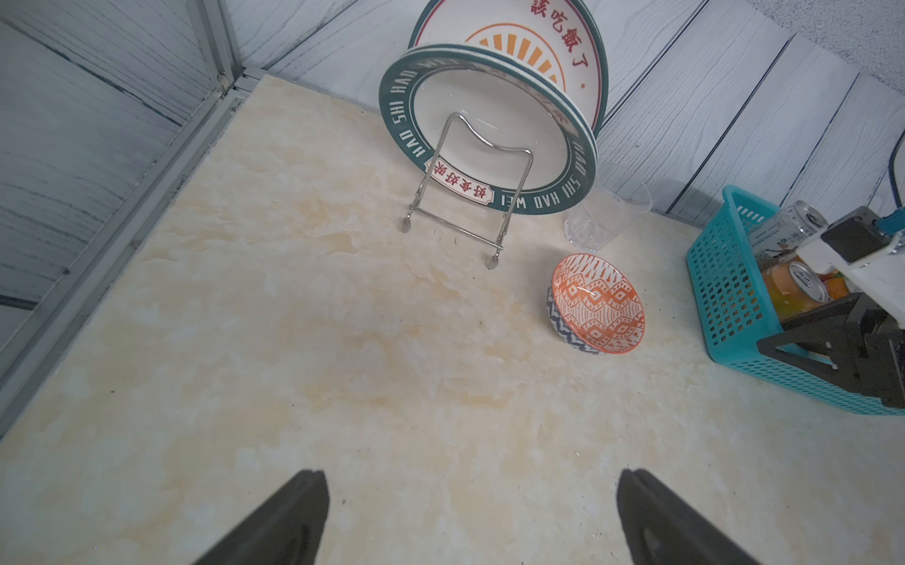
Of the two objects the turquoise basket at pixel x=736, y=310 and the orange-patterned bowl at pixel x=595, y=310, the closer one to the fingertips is the orange-patterned bowl.
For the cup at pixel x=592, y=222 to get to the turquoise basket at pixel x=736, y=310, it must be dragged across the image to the right.
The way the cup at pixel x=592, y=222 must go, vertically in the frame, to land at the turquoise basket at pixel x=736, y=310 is down.
